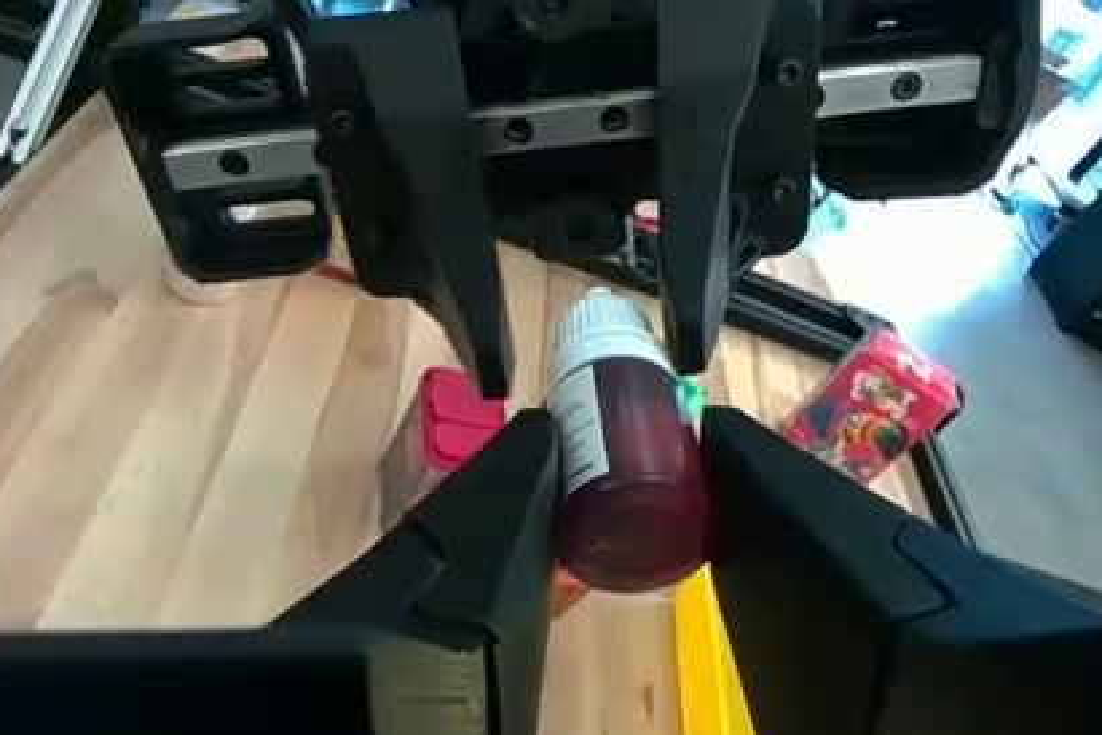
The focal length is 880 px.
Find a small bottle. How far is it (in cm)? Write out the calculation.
Pixel: (618, 438)
Opposite edges: (559, 444), (695, 434)
Span in the image = sqrt((695 - 559)^2 + (444 - 434)^2) = 136 px
Physical span ≈ 1.6 cm
Distance from the camera = focal length * physical span / span in the image = 880 * 1.6 / 136 = 10.4 cm
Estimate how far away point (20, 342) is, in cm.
47.3
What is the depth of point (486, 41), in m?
0.183
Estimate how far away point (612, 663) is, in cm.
48.8
